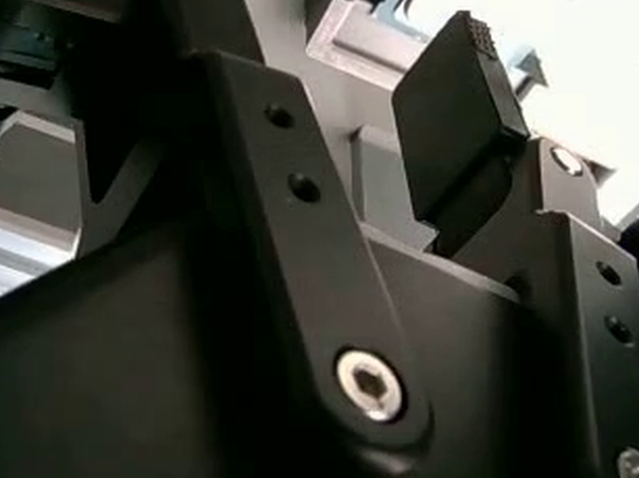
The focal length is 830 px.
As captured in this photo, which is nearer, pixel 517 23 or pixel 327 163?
pixel 327 163

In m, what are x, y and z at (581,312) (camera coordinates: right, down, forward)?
(0.029, 0.008, 0.094)

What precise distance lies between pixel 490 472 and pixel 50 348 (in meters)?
0.04

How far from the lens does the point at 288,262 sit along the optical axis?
0.245 feet

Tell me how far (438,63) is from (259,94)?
0.07 metres

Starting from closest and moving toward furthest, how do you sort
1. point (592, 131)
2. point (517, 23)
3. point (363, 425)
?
1. point (363, 425)
2. point (517, 23)
3. point (592, 131)

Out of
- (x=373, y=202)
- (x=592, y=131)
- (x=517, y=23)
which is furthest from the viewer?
(x=592, y=131)

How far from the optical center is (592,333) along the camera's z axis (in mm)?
92

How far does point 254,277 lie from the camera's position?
7.5cm

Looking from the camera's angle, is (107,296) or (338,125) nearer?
(107,296)

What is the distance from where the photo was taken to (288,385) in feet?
0.22

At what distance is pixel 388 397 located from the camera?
70 mm

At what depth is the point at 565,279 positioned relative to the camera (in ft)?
0.33

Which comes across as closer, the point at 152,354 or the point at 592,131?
the point at 152,354

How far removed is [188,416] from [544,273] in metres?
0.05

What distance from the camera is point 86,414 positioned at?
2.49 inches

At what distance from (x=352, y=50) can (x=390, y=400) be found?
13.6 cm

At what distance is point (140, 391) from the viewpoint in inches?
2.65

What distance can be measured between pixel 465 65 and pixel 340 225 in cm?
7.4

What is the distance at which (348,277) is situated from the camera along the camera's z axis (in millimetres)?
78

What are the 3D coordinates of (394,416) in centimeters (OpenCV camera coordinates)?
(0.6, 1.4, 7.0)

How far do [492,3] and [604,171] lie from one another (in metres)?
0.08

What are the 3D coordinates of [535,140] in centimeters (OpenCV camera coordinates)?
(3.4, -1.6, 13.2)
